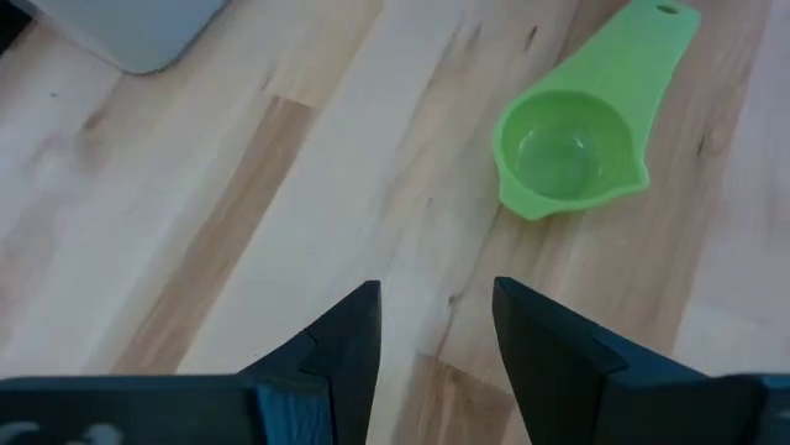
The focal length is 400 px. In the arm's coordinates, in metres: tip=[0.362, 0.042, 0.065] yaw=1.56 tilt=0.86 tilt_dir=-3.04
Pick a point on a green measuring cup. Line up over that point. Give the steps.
Green measuring cup: pixel (572, 134)
Spot straight below the gripper: (442, 339)
Gap right in the image ≈ 0.058 m
Gap up in the image ≈ 0.077 m
Image right, in the arm's axes = (cos(yaw), sin(yaw)) = (cos(1.56), sin(1.56)) = (0.011, 1.000)
Image up, in the arm's axes = (-sin(yaw), cos(yaw)) = (-1.000, 0.011)
Move = gap right × image right + gap up × image up = 0.058 × (0.011, 1.000) + 0.077 × (-1.000, 0.011) = (-0.076, 0.059) m
Goal = tip + move = (0.362, 0.042) + (-0.076, 0.059) = (0.286, 0.101) m
Length of the move = √((-0.076)² + 0.059²) = 0.096 m
Lined up before the move (within 0.02 m)? 0.096 ≥ 0.02, so no
